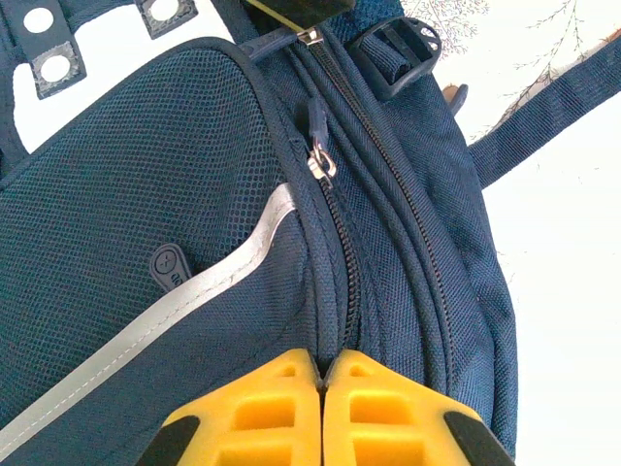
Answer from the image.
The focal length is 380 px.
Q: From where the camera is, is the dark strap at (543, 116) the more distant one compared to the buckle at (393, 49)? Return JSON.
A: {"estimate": true}
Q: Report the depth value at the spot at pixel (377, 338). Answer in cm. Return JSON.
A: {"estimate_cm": 11.7}
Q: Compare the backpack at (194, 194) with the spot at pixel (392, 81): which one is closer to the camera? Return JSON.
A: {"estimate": "backpack at (194, 194)"}
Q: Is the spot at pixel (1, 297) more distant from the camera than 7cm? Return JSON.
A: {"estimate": true}
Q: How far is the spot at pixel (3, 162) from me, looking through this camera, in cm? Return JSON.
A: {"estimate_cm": 18.1}
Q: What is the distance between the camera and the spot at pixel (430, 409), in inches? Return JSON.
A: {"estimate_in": 2.5}
